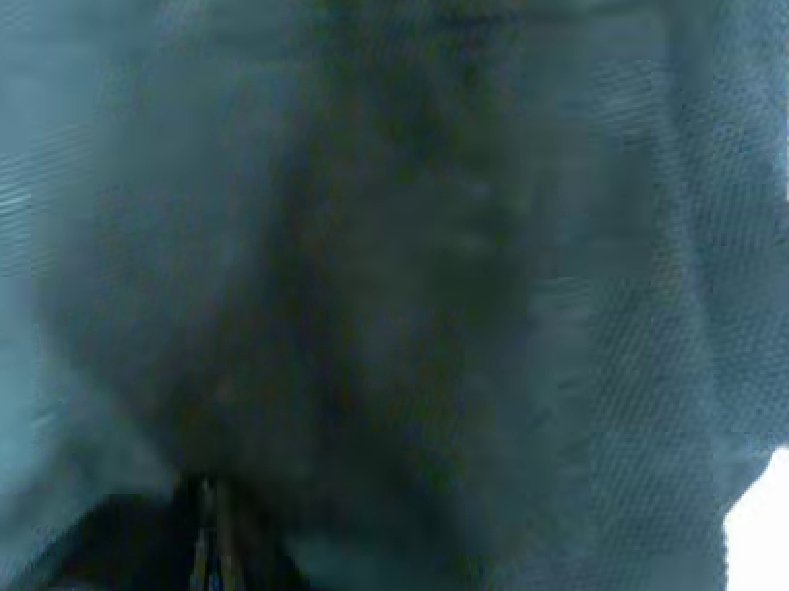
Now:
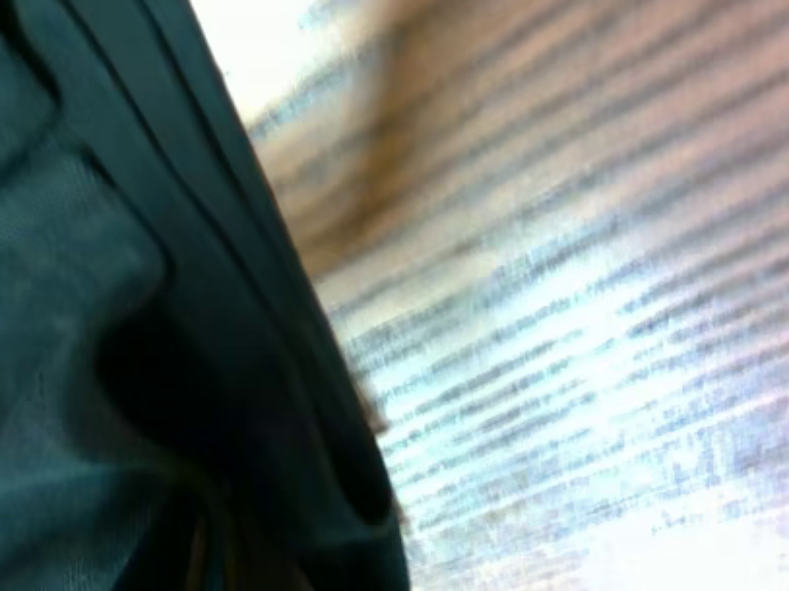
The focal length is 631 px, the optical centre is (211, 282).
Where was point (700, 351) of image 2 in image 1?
out of view
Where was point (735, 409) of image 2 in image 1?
out of view
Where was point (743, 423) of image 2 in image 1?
out of view
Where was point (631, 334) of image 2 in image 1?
out of view
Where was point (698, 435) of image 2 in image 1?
out of view
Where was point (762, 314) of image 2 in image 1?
out of view
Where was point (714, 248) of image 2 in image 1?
out of view
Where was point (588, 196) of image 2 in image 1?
out of view
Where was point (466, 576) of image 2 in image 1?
out of view
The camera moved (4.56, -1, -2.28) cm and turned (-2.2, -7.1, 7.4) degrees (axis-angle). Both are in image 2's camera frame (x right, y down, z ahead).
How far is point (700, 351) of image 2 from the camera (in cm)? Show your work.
Match in image 1: out of view, so can't triangulate
Depth ≈ 9.5 cm
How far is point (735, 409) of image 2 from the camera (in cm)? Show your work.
Match in image 1: out of view, so can't triangulate
Depth ≈ 9.8 cm
